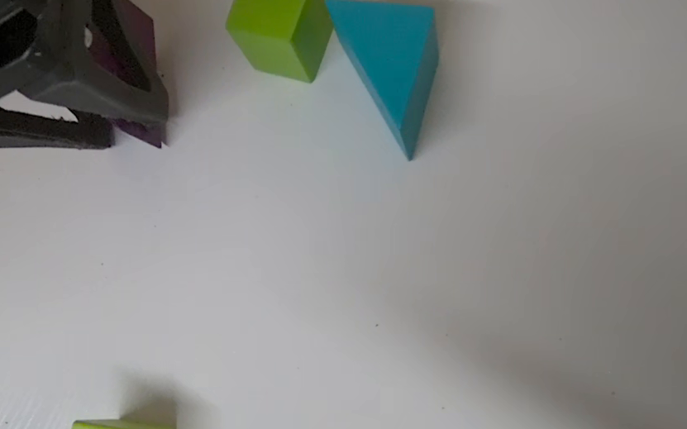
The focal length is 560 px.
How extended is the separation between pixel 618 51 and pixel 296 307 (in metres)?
0.140

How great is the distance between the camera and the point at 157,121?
238 mm

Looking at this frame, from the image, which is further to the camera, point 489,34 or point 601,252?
point 489,34

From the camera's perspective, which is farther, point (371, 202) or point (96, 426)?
point (371, 202)

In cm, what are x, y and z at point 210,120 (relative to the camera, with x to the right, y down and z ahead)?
(-6.0, -3.8, 24.8)

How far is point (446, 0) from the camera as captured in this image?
0.794 feet

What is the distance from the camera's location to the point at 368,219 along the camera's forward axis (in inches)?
8.75

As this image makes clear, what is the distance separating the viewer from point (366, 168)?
0.750ft

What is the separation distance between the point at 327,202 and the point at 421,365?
0.228ft

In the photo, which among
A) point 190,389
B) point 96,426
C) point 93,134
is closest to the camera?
point 96,426

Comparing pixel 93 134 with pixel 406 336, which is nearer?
pixel 406 336

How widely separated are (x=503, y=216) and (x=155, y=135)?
0.148 m

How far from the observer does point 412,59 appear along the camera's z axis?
0.674 feet

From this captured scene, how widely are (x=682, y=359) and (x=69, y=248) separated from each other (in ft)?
0.791

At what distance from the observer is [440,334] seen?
20.5cm

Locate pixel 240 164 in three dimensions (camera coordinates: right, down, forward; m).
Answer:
(-0.045, -0.019, 0.239)

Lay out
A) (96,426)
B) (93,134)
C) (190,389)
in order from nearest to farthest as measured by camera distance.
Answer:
1. (96,426)
2. (190,389)
3. (93,134)

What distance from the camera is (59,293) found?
0.239 m

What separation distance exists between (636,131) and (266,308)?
0.140m

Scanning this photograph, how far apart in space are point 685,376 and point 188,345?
6.85 inches

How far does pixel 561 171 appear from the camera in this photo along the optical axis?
8.45 inches

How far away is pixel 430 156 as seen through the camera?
0.225 metres

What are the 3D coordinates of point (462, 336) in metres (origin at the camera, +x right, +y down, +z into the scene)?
(0.041, 0.041, 0.204)
